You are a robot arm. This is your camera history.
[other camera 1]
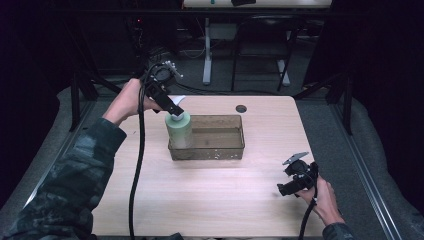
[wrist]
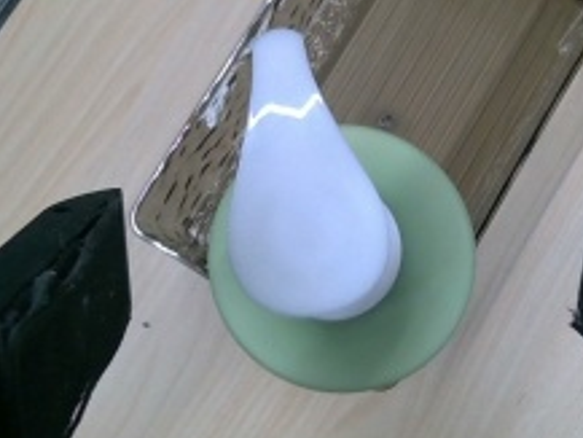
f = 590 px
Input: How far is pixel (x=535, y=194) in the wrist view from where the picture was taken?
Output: Depth: 34.1cm.
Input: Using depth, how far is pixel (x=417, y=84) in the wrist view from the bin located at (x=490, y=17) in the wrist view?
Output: Around 6.2cm.
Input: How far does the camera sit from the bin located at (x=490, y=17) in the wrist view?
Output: The bin located at (x=490, y=17) in the wrist view sits about 35.5cm away.
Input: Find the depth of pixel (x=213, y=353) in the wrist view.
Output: Approximately 36.5cm.
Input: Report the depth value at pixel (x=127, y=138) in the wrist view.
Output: The depth is 38.8cm.
